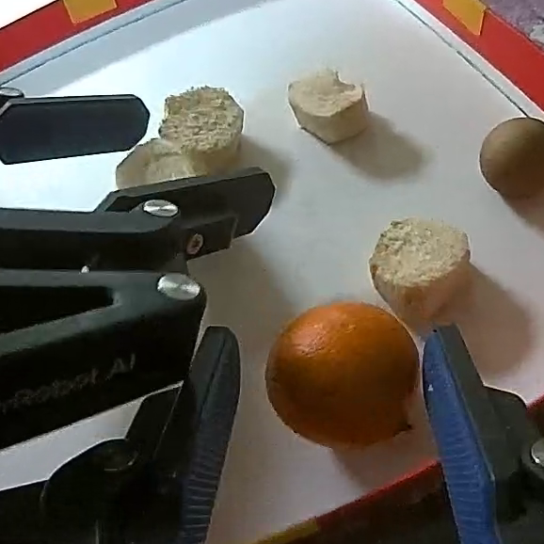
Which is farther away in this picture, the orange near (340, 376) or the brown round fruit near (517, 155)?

brown round fruit

